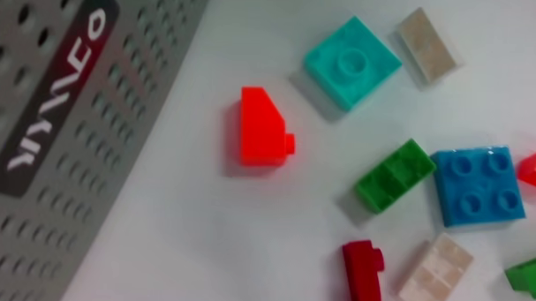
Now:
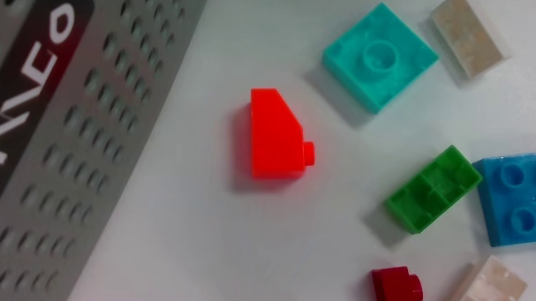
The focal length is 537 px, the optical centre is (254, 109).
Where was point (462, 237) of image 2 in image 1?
[420, 217]
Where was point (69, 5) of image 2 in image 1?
[102, 10]
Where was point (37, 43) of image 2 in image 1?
[79, 38]
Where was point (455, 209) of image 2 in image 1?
[414, 194]
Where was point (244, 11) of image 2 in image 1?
[236, 21]
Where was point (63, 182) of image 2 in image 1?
[86, 155]
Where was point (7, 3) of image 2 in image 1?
[62, 7]
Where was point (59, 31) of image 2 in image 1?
[94, 30]
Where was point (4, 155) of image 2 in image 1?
[50, 125]
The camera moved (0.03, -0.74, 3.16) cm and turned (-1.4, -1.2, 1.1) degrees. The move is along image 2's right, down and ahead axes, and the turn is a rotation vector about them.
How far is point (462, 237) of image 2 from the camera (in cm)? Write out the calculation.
Same point in image 1: (420, 217)
Lens distortion: small
Without the rotation = (420, 217) rotated by (1.4, 1.2, -1.1) degrees = (434, 201)
Disparity in y = 201 - 237 = -36 px
Pixels from centre = 201 - 109 = 92 px
Depth = (focal length * move down - pixels from centre * move ahead) / disparity = (537 * (-0.74) - 92 * 3.16) / (-36) = (-397.38 - 290.72) / (-36) = -688.1 / (-36) = 19.1 cm
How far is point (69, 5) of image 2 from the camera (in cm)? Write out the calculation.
Same point in image 1: (102, 10)
Lens distortion: small
Without the rotation = (102, 10) rotated by (1.4, 1.2, -1.1) degrees = (111, 0)
Disparity in x = 111 - 69 = 42 px
Pixels from centre = 111 - 254 = -143 px
Depth = (focal length * move right - pixels from centre * move ahead) / disparity = (537 * 0.03 - (-143) * 3.16) / 42 = (16.11 - (-451.88)) / 42 = 467.99 / 42 = 11.1 cm
